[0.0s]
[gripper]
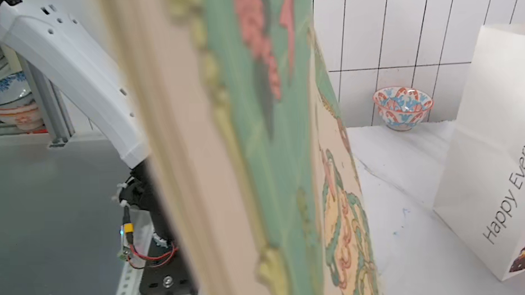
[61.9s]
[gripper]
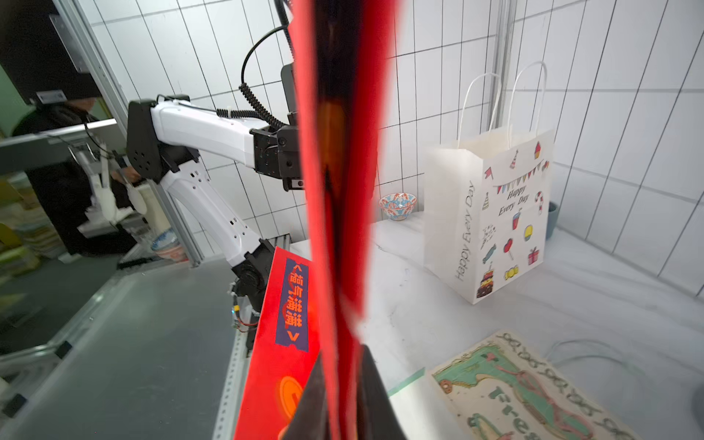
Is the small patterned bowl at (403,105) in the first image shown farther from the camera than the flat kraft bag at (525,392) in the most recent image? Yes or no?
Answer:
Yes.
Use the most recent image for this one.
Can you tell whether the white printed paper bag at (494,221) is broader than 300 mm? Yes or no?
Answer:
No.
